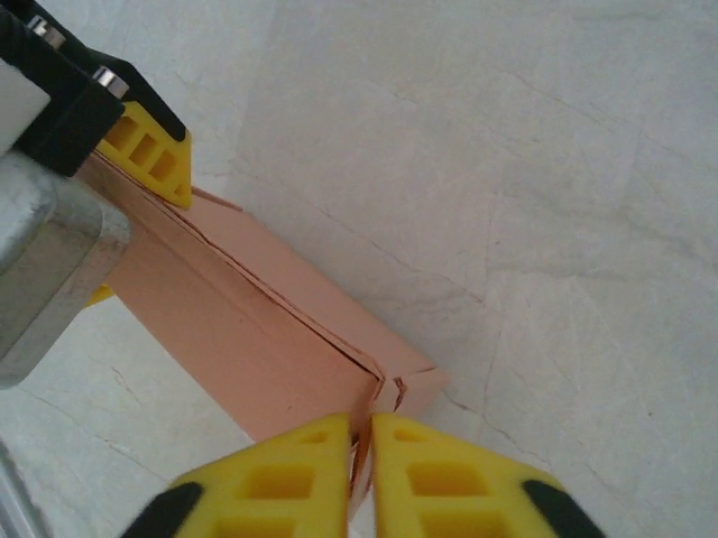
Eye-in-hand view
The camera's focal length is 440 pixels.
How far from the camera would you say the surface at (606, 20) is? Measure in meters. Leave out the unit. 0.235
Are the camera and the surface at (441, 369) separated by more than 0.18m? yep
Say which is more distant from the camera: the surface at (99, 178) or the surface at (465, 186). surface at (465, 186)
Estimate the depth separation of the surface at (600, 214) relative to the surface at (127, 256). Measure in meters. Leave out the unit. 0.068
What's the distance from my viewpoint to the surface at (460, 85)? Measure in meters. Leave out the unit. 0.248
